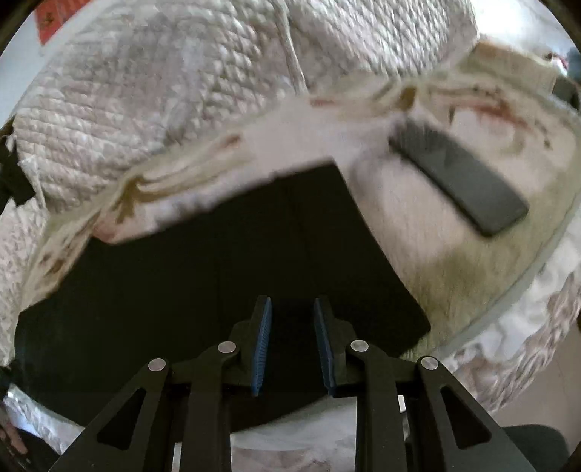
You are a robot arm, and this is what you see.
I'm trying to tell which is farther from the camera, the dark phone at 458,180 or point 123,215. Point 123,215
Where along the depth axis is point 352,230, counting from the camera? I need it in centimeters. Approx. 15.6 cm
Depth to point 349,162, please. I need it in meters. Approx. 0.222 m
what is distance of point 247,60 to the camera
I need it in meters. Approx. 0.376 m
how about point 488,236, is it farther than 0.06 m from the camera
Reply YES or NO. YES
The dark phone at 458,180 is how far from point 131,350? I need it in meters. Approx. 0.308 m
